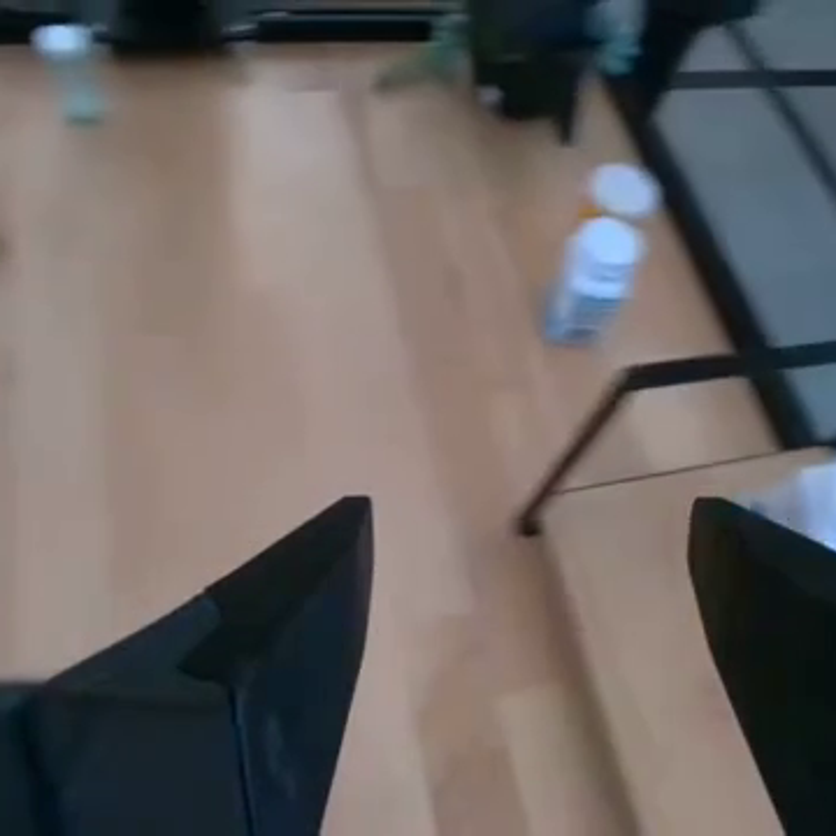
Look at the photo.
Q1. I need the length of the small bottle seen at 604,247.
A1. Judging from the image, the small bottle seen at 604,247 is about 8.7 centimeters long.

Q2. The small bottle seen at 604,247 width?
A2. To fit around the small bottle seen at 604,247, the fingers should spread 4.5 centimeters.

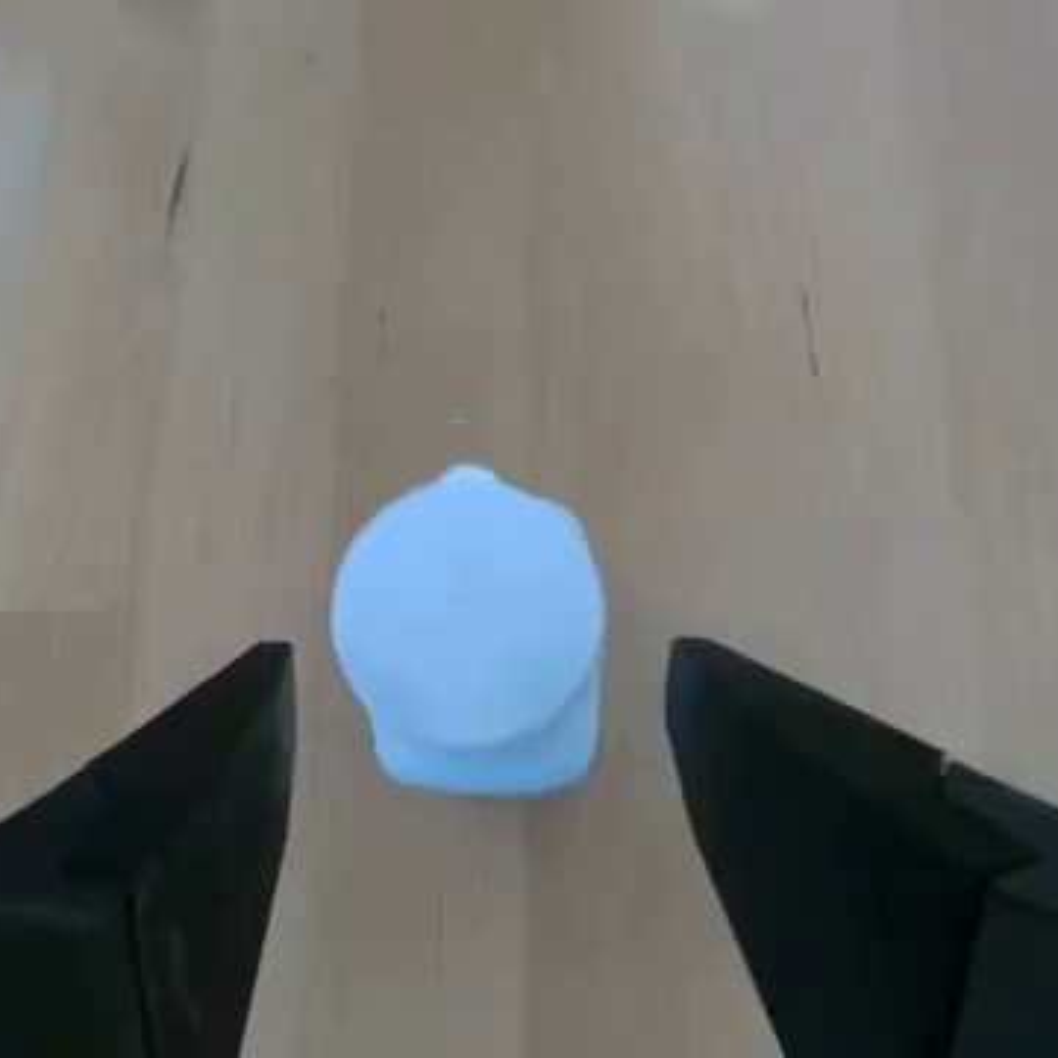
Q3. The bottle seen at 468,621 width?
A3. To fit around the bottle seen at 468,621, the fingers should spread 3.8 centimeters.

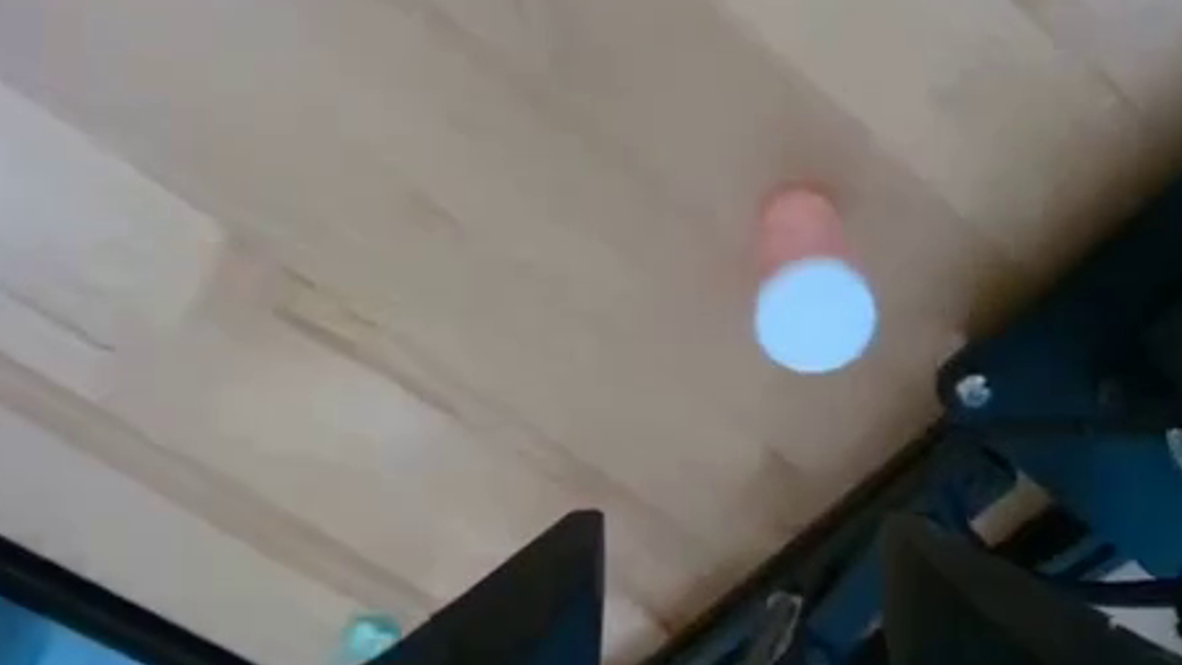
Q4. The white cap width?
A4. To fit around the white cap, the fingers should spread 2.6 centimeters.

